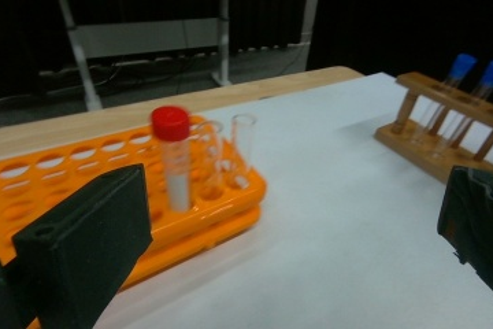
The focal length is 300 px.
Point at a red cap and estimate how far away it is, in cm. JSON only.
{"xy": [170, 117], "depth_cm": 15.3}
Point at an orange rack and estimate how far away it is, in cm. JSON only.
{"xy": [26, 181], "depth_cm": 20.8}
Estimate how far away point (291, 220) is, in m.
0.266
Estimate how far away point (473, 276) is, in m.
0.237
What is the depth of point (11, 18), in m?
1.141
